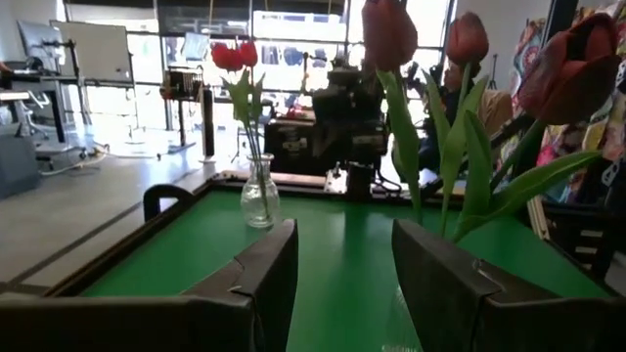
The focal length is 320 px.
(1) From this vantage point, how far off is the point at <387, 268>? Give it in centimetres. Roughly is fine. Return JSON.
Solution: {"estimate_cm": 50}
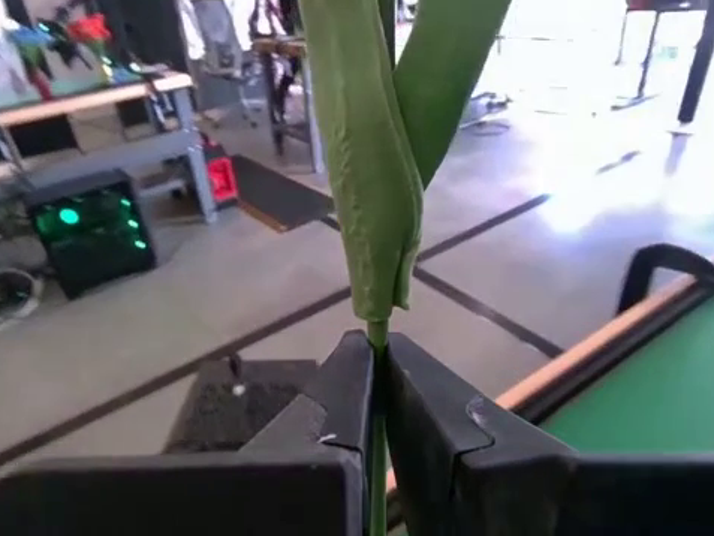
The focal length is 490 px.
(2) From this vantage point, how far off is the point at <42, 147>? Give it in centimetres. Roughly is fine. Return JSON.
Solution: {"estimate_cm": 242}
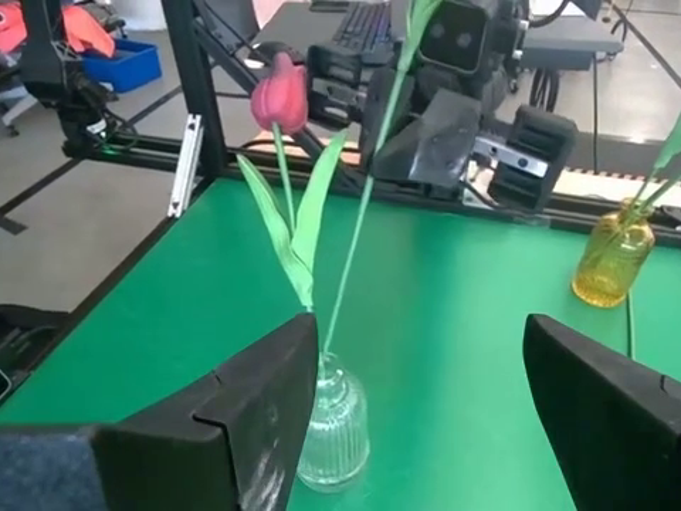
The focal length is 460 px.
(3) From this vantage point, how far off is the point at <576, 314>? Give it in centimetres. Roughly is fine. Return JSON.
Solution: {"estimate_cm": 51}
